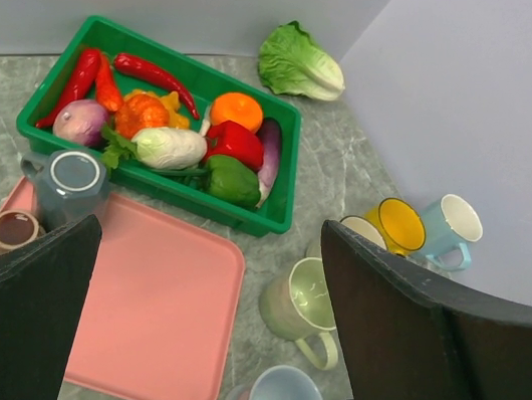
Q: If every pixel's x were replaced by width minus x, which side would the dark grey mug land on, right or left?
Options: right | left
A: right
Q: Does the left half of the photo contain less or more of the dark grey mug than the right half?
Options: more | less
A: more
